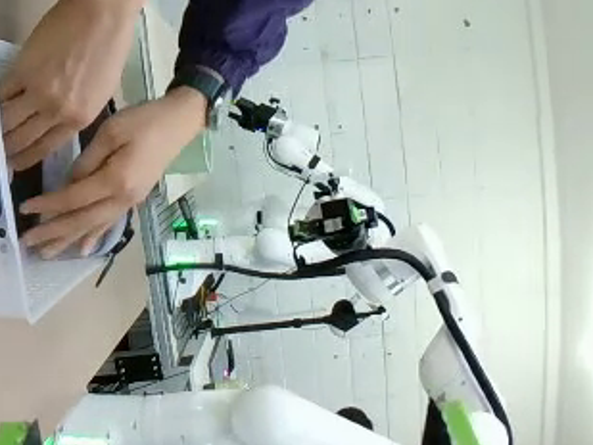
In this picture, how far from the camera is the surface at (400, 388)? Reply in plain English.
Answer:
The z-distance from the camera to the surface at (400, 388) is 421.6 cm.
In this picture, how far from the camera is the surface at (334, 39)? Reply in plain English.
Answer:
The z-distance from the camera to the surface at (334, 39) is 404.9 cm.
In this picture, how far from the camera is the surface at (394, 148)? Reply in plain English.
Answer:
The z-distance from the camera to the surface at (394, 148) is 409.0 cm.
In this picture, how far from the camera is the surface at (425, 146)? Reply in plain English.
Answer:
The z-distance from the camera to the surface at (425, 146) is 406.5 cm.
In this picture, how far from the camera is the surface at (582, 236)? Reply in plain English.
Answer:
The z-distance from the camera to the surface at (582, 236) is 354.6 cm.
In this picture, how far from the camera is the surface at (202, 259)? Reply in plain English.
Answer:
The z-distance from the camera to the surface at (202, 259) is 243.9 cm.
